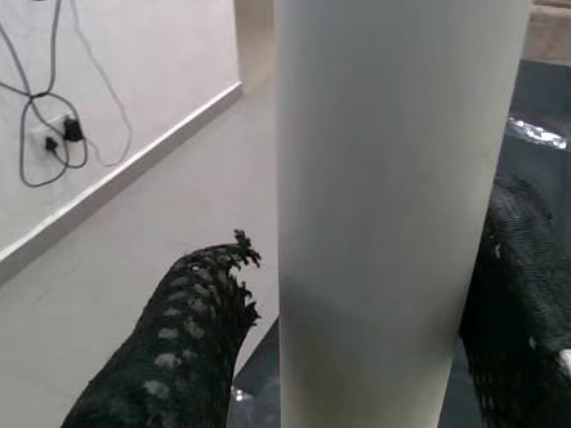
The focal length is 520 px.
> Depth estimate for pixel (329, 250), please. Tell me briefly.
Around 7.2 cm.
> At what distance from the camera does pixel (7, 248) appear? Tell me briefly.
132.6 cm.
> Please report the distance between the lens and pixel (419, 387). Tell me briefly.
About 8.5 cm.
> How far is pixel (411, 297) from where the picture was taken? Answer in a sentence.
The depth is 7.2 cm.
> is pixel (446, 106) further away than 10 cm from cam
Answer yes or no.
No.
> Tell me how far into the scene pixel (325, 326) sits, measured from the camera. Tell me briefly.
Roughly 7.9 cm from the viewpoint.
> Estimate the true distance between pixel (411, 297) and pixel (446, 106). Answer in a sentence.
The distance is about 2.7 cm.
